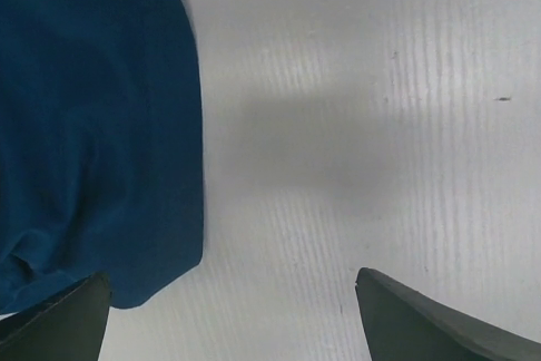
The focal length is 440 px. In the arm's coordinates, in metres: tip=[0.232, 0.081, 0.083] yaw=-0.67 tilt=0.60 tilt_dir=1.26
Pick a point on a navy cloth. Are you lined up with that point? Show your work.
Navy cloth: at (40, 124)
Where the gripper would land, going straight down: (271, 213)
Error right in the image ≈ -0.119 m
Error up in the image ≈ 0.044 m
Image right, in the arm's axes = (cos(yaw), sin(yaw)) = (cos(-0.67), sin(-0.67)) = (0.784, -0.621)
Image up, in the arm's axes = (-sin(yaw), cos(yaw)) = (0.621, 0.784)
Move = error right × image right + error up × image up = -0.119 × (0.784, -0.621) + 0.044 × (0.621, 0.784) = (-0.066, 0.108) m
New position = tip + move = (0.232, 0.081) + (-0.066, 0.108) = (0.166, 0.189) m
Length of the move = √((-0.066)² + 0.108²) = 0.127 m
Lined up (within 0.02 m)? 0.127 ≥ 0.02, so no
